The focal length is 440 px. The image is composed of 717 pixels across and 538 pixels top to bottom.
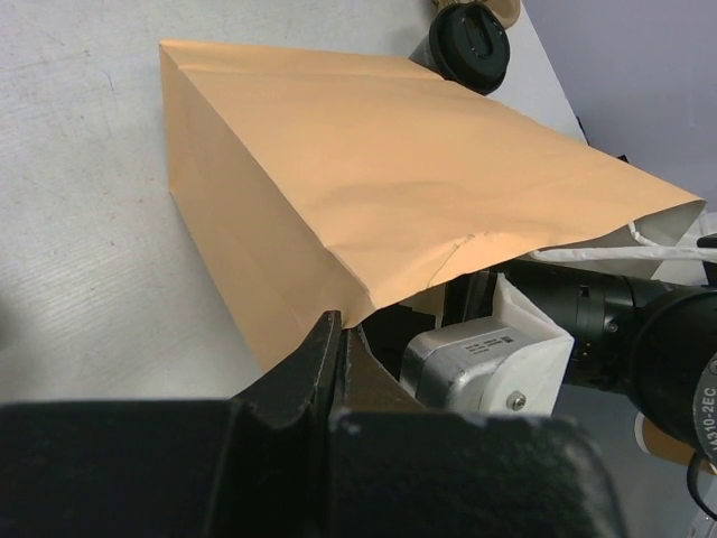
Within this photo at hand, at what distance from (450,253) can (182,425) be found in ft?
0.40

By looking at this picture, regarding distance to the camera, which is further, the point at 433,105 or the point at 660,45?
the point at 660,45

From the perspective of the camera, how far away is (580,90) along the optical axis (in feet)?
2.19

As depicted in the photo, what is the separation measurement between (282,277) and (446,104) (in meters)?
0.17

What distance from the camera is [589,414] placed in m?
0.57

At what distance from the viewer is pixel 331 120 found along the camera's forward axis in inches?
9.07

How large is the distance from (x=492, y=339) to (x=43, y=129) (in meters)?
0.35

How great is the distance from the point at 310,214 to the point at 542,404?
9.9cm

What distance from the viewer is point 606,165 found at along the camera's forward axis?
0.23m

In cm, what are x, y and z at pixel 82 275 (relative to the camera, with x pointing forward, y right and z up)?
(31.6, -19.8, -0.1)

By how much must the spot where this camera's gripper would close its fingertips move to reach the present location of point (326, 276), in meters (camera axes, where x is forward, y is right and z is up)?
(0.002, -0.005, 0.016)

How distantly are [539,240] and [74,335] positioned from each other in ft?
1.02

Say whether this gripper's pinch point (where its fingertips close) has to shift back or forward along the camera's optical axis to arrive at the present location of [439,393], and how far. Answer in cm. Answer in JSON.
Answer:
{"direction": "back", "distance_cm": 2.2}

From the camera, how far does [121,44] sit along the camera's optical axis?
0.35 meters

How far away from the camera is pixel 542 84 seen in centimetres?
61.5

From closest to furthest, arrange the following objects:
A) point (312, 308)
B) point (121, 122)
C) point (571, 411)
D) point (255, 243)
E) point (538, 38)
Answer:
point (312, 308), point (255, 243), point (121, 122), point (571, 411), point (538, 38)

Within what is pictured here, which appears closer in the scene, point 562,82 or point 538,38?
point 538,38

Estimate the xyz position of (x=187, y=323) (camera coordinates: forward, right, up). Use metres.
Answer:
(0.346, -0.133, -0.039)

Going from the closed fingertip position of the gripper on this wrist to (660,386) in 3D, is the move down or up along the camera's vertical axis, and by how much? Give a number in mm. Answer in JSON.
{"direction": "down", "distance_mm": 23}

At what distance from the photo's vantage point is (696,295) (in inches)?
6.59

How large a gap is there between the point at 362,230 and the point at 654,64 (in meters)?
0.65

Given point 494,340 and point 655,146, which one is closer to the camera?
point 494,340

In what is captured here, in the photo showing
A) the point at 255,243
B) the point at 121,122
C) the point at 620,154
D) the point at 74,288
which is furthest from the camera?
the point at 620,154

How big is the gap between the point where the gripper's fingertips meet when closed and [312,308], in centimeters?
2.3

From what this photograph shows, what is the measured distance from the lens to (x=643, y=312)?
18.1 centimetres

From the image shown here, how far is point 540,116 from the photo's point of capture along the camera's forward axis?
1.976 ft

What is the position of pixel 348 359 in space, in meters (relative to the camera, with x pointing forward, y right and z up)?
(0.101, -0.002, -0.019)
